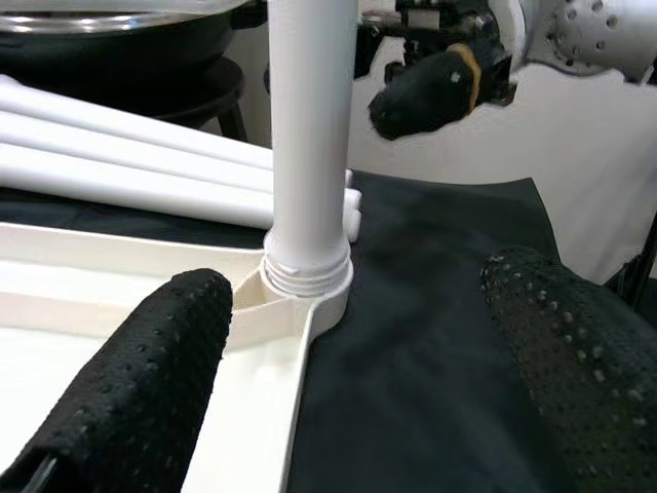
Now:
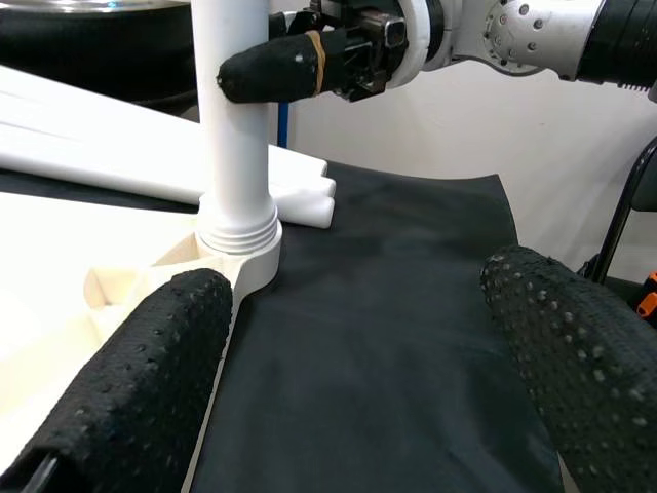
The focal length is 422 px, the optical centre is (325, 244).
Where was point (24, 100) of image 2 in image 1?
[46, 120]
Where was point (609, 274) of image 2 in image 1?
[651, 275]
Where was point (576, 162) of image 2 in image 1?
[611, 159]
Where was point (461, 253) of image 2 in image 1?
hidden
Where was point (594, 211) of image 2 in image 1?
[633, 209]
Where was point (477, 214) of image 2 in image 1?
[513, 221]
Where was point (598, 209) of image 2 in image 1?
[637, 207]
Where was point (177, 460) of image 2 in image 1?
on the gripper
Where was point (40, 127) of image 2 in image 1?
[62, 148]
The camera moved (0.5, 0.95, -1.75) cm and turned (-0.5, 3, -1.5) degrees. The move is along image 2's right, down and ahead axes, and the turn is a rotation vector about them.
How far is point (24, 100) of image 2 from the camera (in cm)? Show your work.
In image 1: (46, 120)
Lens distortion: small
Corrected for the turn = (46, 120) rotated by (0.5, -3, 1.5) degrees = (16, 103)
Shift in x = 16 − 24 = -8 px, too small to triangulate
Depth by eye ≈ 43.3 cm
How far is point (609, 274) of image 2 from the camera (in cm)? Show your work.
In image 1: (651, 275)
Lens distortion: too large to triangulate
Depth by eye ≈ 94.0 cm
